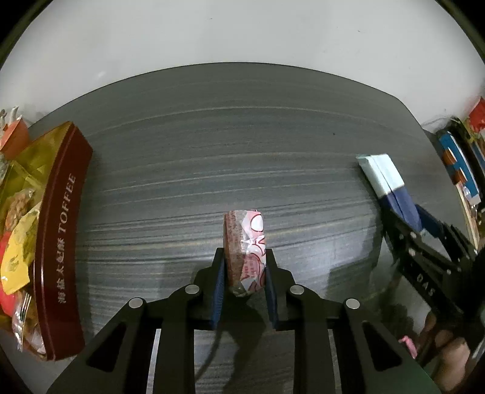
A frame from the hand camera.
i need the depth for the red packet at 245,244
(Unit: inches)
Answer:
3.8 inches.
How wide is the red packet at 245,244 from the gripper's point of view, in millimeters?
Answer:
22 millimeters.
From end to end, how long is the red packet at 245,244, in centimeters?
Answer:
4.7 centimeters.
